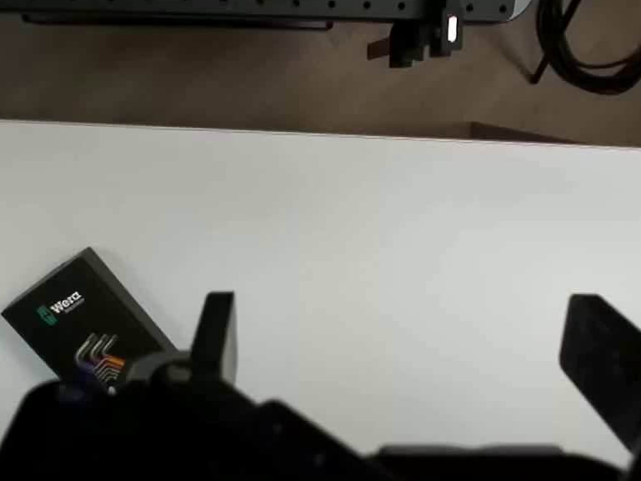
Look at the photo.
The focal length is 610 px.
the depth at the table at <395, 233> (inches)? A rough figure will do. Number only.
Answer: 25
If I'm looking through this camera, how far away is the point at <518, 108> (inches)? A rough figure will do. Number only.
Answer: 57
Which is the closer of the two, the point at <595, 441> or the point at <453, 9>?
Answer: point at <453, 9>
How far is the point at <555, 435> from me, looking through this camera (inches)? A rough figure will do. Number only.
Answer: 28
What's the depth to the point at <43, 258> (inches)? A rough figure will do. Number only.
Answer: 23
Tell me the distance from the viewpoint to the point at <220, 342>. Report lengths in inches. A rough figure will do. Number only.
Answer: 5
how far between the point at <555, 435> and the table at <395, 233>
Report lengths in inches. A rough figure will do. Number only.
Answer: 12
